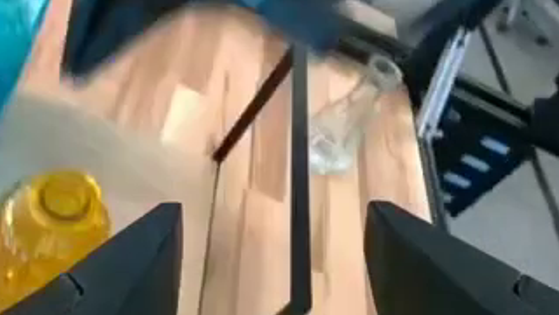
Q1. If the amber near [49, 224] were pushed a little toward the left edge of the frame, would it get farther from the centre?
A1. Yes.

Q2. If a conveyor moved the amber sideways until it reached the gripper, would it carry the amber left or right in the camera image?
A2. Right.

